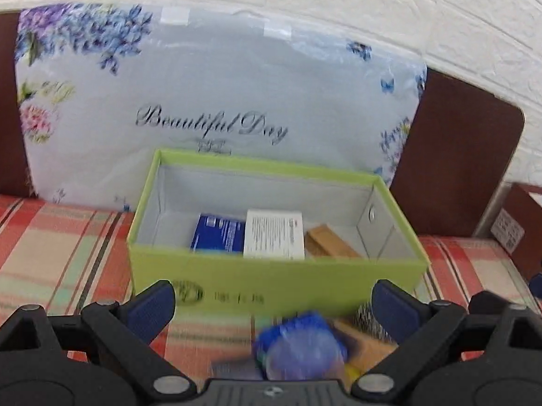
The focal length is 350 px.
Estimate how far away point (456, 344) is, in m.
0.083
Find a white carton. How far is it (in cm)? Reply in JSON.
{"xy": [275, 234], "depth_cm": 39.4}
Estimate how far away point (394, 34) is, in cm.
36.6
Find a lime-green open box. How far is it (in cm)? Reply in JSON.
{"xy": [277, 280], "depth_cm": 29.9}
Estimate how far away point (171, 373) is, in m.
0.064
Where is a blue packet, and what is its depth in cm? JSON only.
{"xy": [216, 234], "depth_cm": 39.7}
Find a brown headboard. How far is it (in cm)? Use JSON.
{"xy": [460, 159], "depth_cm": 44.7}
